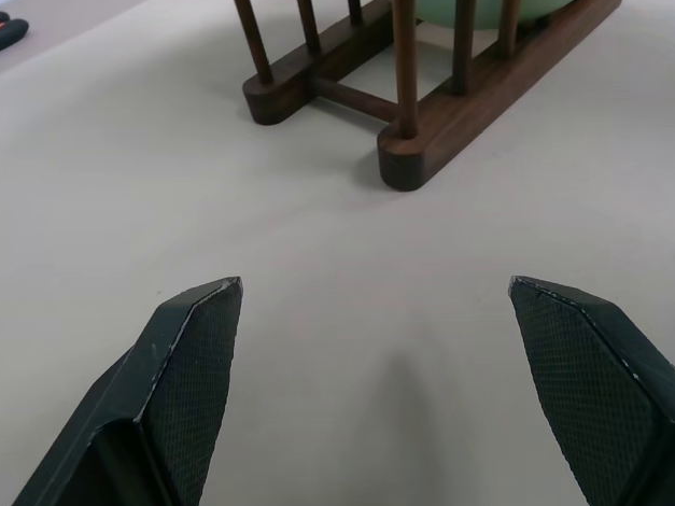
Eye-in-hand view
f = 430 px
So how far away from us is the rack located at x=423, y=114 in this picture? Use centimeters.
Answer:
In this image, the depth of the rack located at x=423, y=114 is roughly 18.8 centimeters.
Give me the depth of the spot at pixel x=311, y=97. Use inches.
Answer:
In camera coordinates, the spot at pixel x=311, y=97 has a depth of 9.5 inches.
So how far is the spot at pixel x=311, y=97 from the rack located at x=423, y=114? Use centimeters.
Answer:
The straight-line distance between the spot at pixel x=311, y=97 and the rack located at x=423, y=114 is 8.0 centimeters.
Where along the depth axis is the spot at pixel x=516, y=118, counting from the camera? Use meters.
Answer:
The spot at pixel x=516, y=118 sits 0.208 meters from the camera.
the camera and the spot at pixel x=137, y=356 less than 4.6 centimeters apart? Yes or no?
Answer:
no
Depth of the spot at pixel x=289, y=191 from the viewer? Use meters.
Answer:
Relative to the camera, the spot at pixel x=289, y=191 sits at a depth of 0.195 meters.
